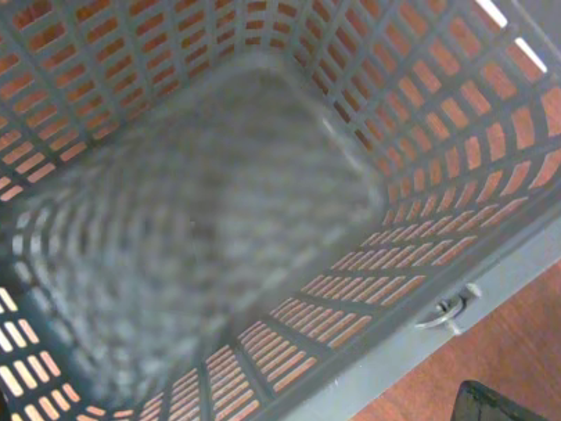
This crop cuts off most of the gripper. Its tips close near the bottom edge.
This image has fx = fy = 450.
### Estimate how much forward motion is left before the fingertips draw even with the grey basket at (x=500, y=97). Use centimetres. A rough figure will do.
approx. 23 cm

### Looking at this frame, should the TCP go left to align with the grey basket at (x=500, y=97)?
no

